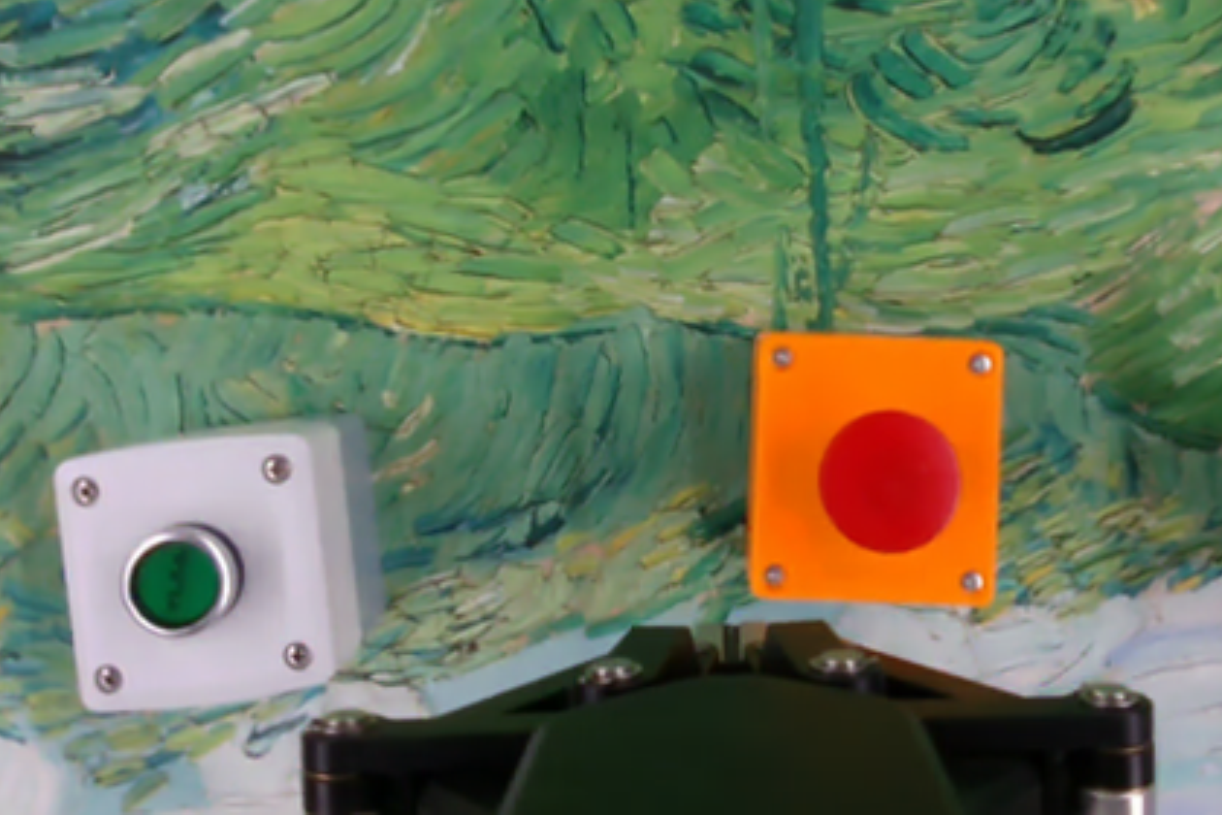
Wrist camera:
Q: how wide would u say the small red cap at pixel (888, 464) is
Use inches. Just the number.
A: 1.5
